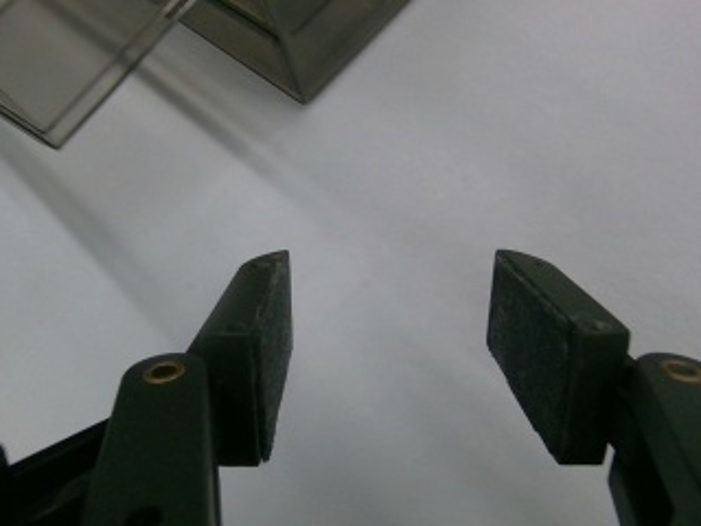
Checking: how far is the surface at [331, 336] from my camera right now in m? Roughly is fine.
0.17 metres
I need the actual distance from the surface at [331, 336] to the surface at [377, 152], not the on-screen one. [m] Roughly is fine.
0.07 metres
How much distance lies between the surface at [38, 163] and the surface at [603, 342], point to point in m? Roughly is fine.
0.24 metres
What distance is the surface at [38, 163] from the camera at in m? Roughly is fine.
0.22 metres
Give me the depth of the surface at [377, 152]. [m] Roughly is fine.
0.19 metres
